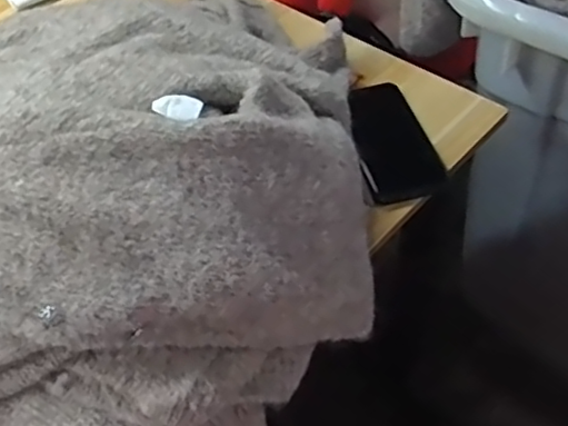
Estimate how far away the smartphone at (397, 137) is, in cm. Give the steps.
Opposite edges: (375, 85), (413, 200)
Real size across the view ~ 12.4 cm
Size in the image = sqrt((413 - 375)**2 + (200 - 85)**2) = 121 px
Focal length ~ 660 px
Depth = focal length * real size / size in the image = 660 * 12.4 / 121 = 67.6 cm
